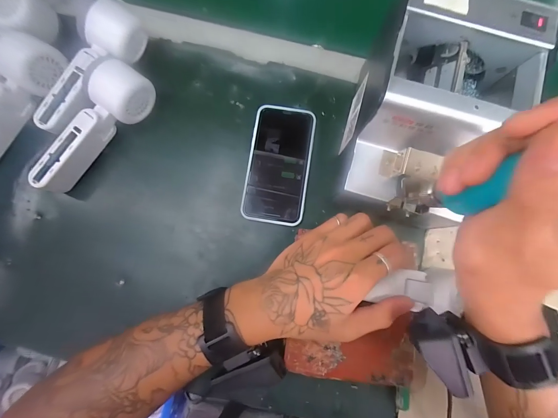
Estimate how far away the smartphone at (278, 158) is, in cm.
34.6
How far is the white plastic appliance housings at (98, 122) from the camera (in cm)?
32.2
